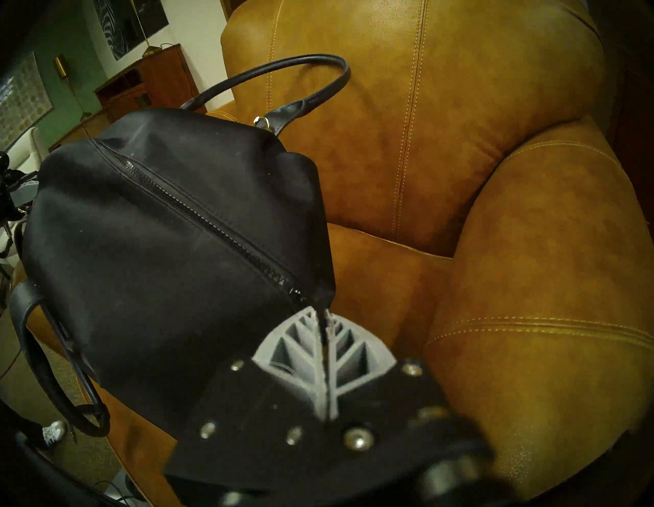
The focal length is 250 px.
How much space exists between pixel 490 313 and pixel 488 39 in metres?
0.349

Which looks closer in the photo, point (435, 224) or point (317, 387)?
point (317, 387)

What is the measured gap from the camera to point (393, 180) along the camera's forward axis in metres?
0.399

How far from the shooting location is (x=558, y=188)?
22.8 centimetres

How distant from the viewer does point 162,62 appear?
1.776m

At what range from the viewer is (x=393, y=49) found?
0.320 meters

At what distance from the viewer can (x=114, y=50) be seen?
89.89 inches

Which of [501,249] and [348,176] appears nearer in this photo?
[501,249]

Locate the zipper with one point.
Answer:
(197, 209)

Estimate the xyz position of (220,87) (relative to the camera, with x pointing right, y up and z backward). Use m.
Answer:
(-0.157, 0.245, -0.346)

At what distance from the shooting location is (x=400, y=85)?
333 millimetres

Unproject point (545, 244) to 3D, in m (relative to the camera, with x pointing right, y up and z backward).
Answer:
(0.199, 0.004, -0.195)

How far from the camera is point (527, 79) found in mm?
267

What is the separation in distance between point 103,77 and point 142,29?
5.646 ft

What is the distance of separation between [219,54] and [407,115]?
7.071ft

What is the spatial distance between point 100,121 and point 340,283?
13.684 feet

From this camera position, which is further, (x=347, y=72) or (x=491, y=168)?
(x=491, y=168)

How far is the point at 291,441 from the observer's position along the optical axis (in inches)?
1.97
